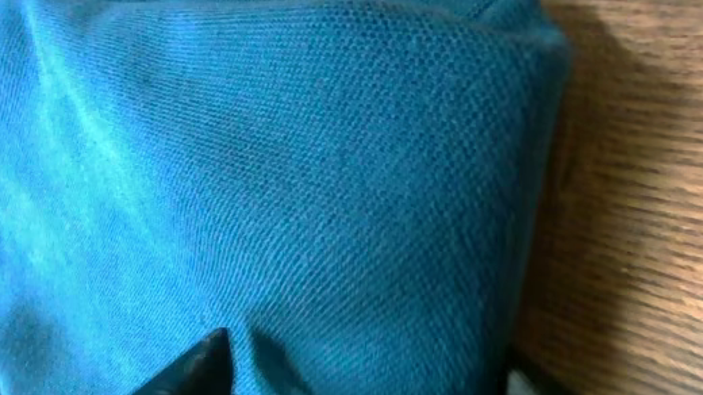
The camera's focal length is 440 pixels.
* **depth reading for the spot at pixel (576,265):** 9 cm.
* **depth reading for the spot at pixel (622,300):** 8 cm.
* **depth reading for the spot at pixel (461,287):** 7 cm.
